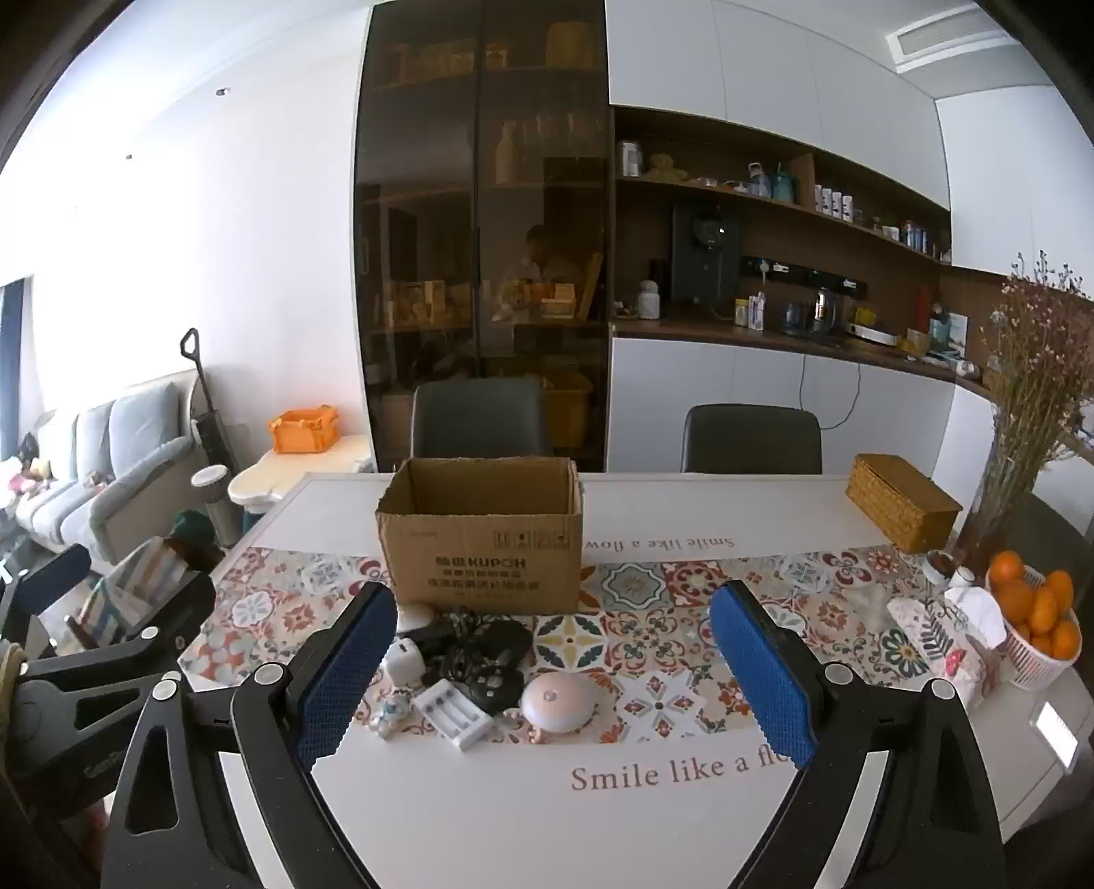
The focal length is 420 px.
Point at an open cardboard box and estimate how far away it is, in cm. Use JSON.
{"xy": [482, 539], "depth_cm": 45.0}
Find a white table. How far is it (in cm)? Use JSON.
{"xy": [615, 821], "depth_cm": 26.8}
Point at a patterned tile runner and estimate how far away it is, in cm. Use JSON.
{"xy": [684, 615], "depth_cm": 50.3}
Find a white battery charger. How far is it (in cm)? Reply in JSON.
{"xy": [454, 717], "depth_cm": 36.2}
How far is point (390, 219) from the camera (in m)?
1.13
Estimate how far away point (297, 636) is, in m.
0.45
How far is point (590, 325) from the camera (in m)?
1.31
